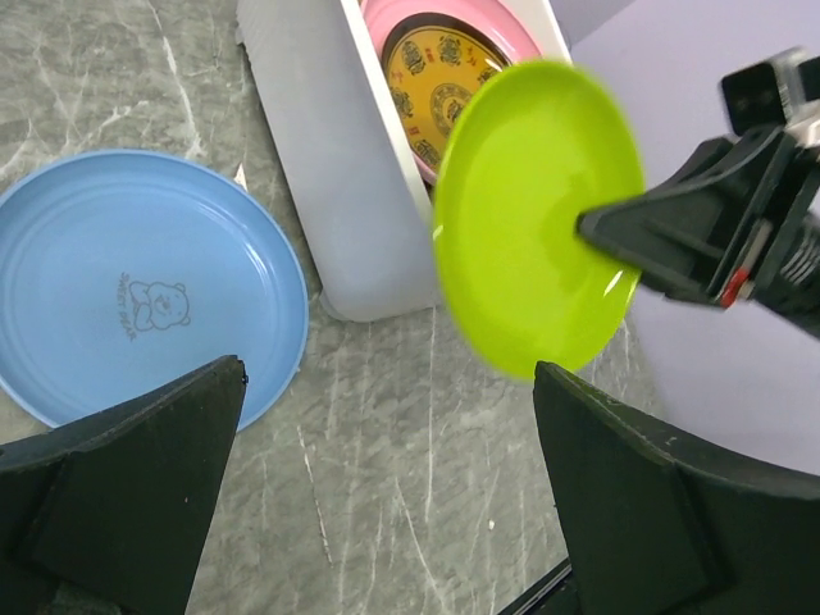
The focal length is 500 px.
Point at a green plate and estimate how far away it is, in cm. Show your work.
Pixel: (542, 150)
Opposite edges: (530, 378), (544, 62)
Apparent size = √((544 − 530)² + (378 − 62)²) = 316 px
Real size ≈ 14.6 cm
Depth = focal length × real size ÷ apparent size = 500 × 14.6 ÷ 316 = 23.1 cm
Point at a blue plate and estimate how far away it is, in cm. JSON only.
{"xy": [146, 269], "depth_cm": 34.0}
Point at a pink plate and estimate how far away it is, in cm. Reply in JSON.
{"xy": [502, 26], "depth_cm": 41.4}
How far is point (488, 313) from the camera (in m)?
0.239
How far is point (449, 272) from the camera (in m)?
0.214
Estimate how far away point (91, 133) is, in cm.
34.1
